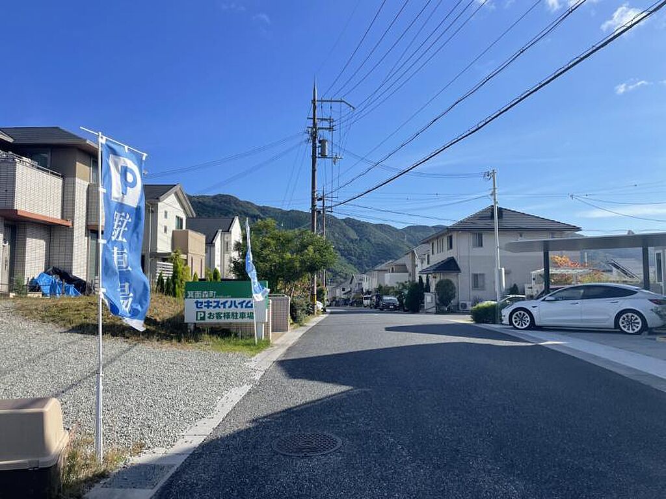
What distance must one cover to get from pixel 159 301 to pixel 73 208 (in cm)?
639

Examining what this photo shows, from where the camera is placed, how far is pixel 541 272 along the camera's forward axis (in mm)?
31281

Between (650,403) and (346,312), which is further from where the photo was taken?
(346,312)

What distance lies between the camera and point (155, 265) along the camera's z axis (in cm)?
2597

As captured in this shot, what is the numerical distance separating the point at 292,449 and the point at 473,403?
2.62 meters

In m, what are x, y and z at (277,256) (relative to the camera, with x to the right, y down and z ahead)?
(-2.32, 0.29, 21.50)

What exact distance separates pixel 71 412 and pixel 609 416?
619cm

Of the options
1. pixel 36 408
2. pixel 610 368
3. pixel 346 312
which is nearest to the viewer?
pixel 36 408

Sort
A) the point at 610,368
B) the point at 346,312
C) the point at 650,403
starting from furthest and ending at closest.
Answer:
the point at 346,312, the point at 610,368, the point at 650,403

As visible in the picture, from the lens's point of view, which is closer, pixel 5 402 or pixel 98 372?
pixel 5 402

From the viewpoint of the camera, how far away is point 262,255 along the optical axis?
21688 mm

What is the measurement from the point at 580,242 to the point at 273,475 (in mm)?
17328

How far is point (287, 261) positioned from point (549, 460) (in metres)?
17.4

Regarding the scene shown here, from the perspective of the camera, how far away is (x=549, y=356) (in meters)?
10.4

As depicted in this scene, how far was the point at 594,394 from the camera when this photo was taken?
275 inches

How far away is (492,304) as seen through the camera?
21688 mm

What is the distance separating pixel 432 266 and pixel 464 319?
15486mm

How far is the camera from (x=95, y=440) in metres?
4.62

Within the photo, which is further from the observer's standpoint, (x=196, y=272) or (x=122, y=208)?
(x=196, y=272)

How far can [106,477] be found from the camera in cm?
423

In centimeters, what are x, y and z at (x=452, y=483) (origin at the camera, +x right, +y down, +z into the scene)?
(94, 184, 405)

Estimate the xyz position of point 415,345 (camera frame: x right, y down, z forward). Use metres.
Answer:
(1.91, 2.22, 11.84)

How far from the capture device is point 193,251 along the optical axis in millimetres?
29031
